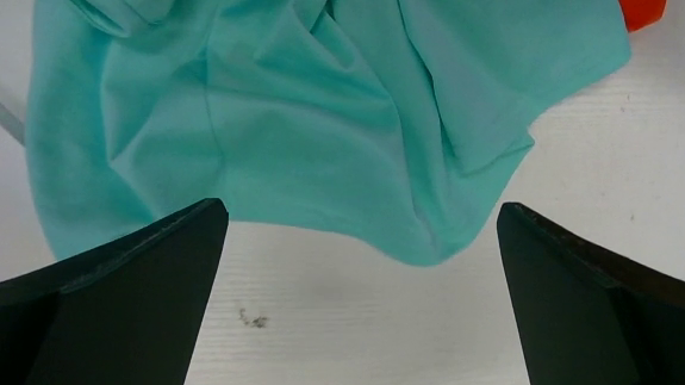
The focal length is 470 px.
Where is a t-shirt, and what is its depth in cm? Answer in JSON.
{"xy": [322, 67], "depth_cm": 23.7}
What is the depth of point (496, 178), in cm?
27.2
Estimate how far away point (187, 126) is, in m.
0.23
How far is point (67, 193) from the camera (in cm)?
22.1
